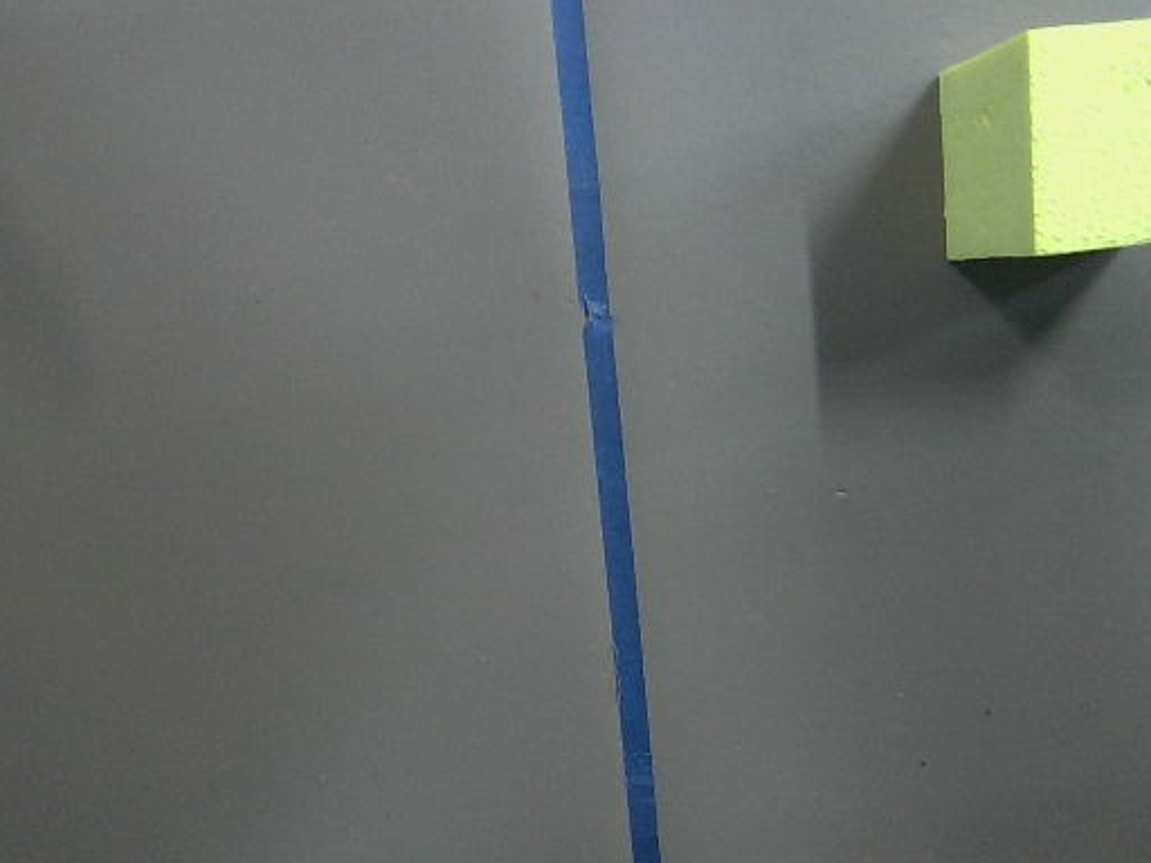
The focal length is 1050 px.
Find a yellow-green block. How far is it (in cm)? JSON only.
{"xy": [1089, 135], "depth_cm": 27.6}
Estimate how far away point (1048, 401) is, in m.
0.347
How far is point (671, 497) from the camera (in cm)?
35.3
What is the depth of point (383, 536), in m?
0.354
